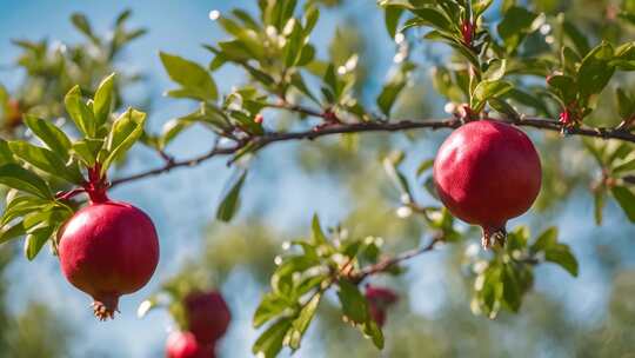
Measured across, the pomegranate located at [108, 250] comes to 66 mm.
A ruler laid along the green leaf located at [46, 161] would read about 57 mm.
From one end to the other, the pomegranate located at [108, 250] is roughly 98 mm.
